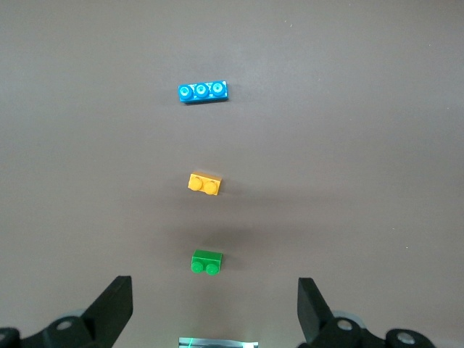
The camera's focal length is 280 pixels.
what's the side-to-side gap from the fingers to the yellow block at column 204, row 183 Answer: Left: 5.2 centimeters
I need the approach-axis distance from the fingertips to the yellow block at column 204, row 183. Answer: 41.0 centimeters
